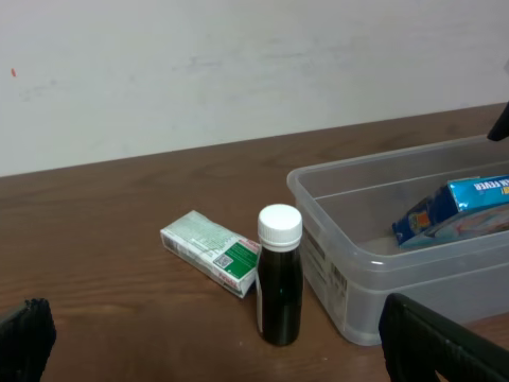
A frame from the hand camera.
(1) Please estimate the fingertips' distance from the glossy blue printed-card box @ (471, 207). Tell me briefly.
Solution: About 26.3 centimetres.
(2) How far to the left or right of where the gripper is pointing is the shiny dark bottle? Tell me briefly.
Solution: 5.0 centimetres right, more or less.
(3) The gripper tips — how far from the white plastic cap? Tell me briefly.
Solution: Looks like 13.9 centimetres.
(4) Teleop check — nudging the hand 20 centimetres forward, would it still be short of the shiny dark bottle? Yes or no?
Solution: No.
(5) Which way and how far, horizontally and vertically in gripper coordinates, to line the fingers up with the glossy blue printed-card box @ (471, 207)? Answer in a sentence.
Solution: The gripper should go 20.2 centimetres right and 5.4 centimetres down.
